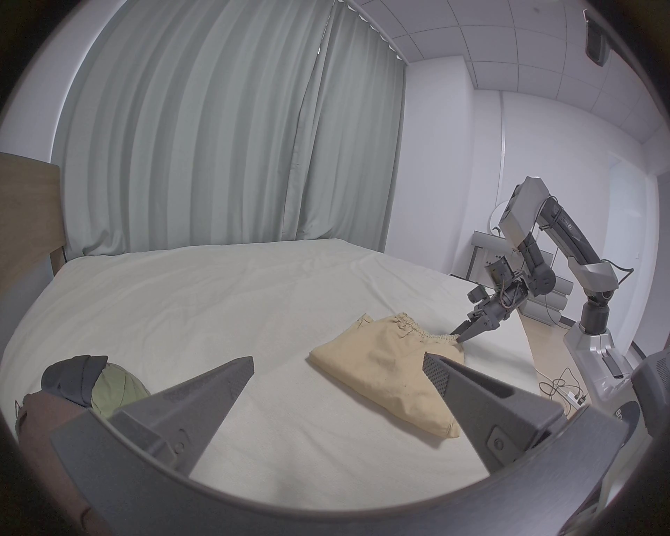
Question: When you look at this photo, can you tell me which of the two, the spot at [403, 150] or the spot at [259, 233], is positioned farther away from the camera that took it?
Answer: spot at [403, 150]

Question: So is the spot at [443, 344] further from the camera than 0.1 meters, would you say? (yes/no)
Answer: yes

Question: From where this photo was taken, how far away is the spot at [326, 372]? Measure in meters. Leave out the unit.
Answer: 0.29

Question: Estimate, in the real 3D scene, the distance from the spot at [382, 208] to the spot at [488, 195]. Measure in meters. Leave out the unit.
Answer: 1.50

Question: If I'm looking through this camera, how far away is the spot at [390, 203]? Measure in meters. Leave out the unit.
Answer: 2.04

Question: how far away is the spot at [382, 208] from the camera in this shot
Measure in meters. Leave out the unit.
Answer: 1.99

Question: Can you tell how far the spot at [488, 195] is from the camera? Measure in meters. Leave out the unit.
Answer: 1.83

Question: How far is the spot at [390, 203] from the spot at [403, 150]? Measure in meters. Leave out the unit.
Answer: 0.70

